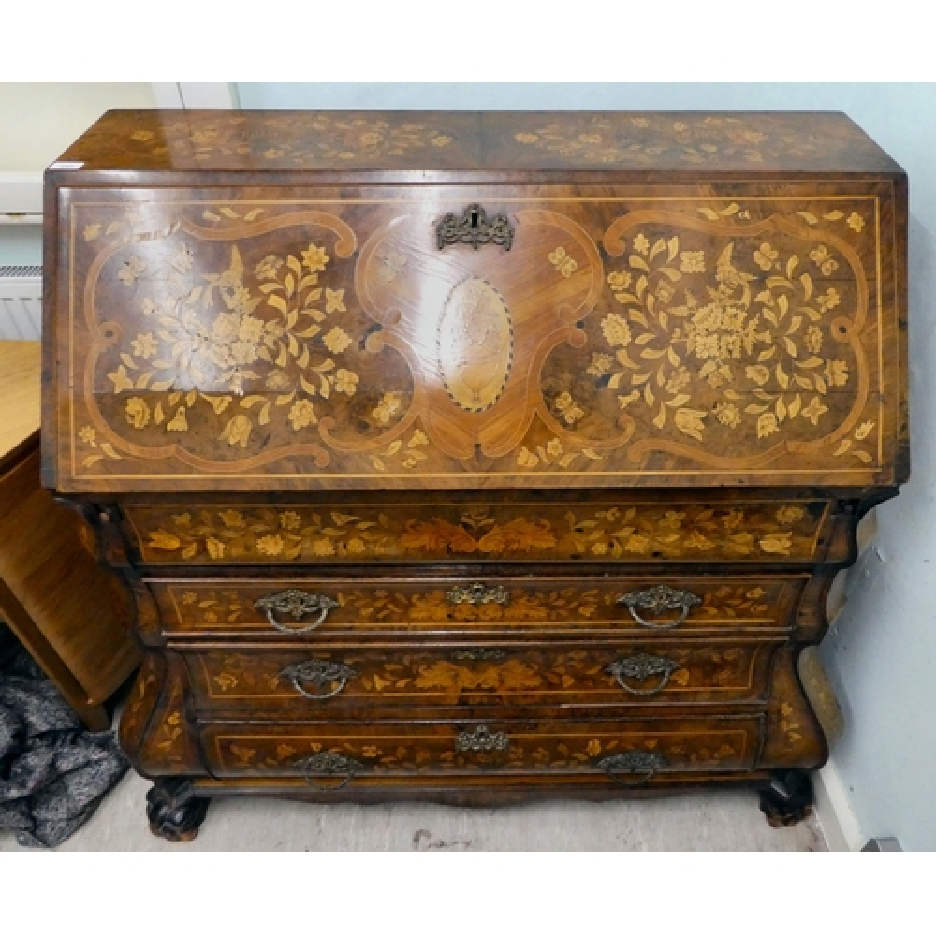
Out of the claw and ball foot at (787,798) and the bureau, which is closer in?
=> the bureau
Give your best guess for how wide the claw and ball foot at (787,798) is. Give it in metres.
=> 0.11 metres
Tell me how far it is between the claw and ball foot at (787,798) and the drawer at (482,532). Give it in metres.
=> 0.81 metres
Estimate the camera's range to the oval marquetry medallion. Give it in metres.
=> 1.49 metres
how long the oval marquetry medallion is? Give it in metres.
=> 0.18 metres
